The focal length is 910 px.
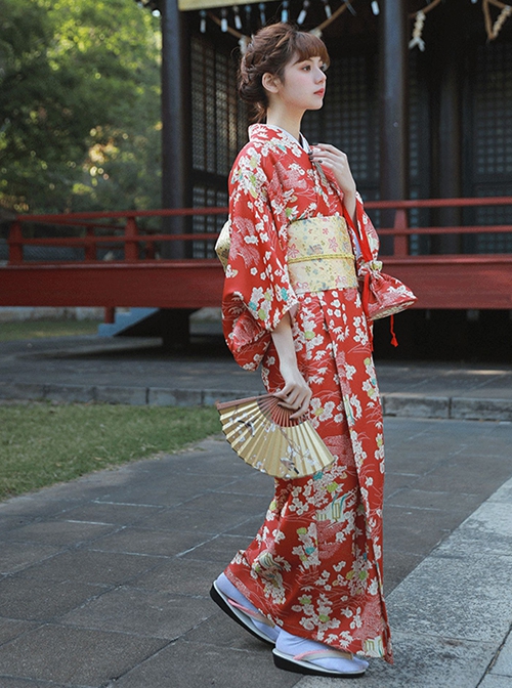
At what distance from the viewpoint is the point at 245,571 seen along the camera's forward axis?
2727 mm

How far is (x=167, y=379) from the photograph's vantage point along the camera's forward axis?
883 centimetres

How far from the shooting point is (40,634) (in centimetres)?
284

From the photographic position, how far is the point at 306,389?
2.51 m

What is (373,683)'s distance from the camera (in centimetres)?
247

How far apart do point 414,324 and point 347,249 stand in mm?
10768

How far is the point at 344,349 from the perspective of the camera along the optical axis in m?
2.61

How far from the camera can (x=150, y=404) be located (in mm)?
8008

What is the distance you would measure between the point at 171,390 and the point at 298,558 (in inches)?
217

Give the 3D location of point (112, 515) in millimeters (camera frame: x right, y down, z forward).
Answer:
(-687, 819, 4359)

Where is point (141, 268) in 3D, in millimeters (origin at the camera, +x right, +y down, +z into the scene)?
(-1356, -894, 10844)

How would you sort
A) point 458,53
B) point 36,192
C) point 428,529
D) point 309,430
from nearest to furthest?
point 309,430 → point 428,529 → point 458,53 → point 36,192

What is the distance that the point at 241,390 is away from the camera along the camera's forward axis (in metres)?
7.83

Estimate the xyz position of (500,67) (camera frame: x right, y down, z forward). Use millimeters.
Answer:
(3410, -3868, 12750)

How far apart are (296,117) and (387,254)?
8.36 meters

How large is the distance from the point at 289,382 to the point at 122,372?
7.24 metres

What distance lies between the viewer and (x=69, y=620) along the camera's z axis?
2951mm

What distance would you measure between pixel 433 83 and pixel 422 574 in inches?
423

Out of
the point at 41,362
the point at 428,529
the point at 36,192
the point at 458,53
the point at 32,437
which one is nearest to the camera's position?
the point at 428,529

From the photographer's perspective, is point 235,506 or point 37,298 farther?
point 37,298

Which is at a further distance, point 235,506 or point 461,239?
point 461,239

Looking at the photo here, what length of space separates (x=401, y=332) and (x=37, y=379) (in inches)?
189

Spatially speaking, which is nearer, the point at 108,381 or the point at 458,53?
the point at 108,381
